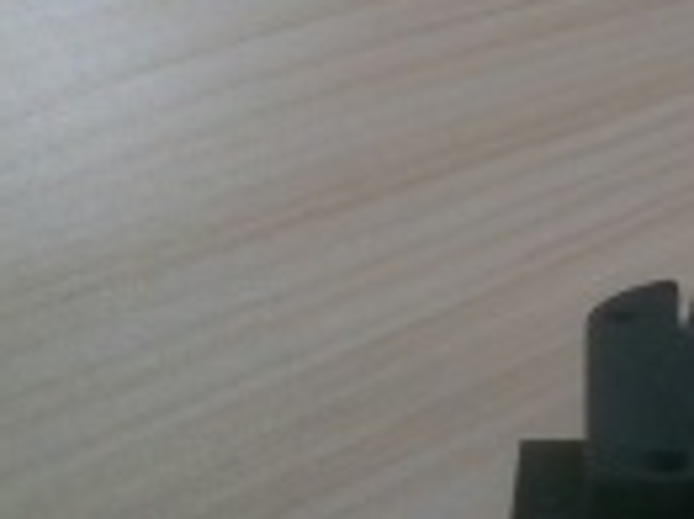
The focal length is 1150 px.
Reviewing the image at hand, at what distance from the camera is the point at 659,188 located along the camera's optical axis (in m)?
0.224

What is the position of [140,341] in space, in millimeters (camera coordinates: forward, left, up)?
(186, 30, -13)

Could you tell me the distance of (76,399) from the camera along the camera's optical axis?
178 millimetres

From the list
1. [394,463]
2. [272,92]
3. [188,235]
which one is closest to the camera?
[394,463]

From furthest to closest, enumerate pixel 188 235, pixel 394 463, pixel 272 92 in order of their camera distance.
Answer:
pixel 272 92 > pixel 188 235 > pixel 394 463

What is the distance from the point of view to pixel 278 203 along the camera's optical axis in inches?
8.27

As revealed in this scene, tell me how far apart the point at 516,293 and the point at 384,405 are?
3.5 cm

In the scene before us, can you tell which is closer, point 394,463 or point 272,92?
point 394,463

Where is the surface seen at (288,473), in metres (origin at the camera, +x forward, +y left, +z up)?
(0.172, 0.008, -0.031)

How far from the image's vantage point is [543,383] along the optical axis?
0.188 meters

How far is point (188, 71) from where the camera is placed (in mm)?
233

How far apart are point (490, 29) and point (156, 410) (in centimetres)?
12.1

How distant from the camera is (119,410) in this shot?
17.7cm

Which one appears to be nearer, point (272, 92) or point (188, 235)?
point (188, 235)

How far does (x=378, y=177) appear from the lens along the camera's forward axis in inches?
8.58

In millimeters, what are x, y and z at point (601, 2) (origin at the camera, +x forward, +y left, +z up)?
(268, -60, 61)

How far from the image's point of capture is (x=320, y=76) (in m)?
0.236

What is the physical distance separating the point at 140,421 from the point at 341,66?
0.308 feet

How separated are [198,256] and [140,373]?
1.01 inches

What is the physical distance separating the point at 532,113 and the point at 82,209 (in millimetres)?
89

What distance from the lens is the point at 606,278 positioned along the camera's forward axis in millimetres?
206

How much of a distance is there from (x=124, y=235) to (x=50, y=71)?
44 millimetres
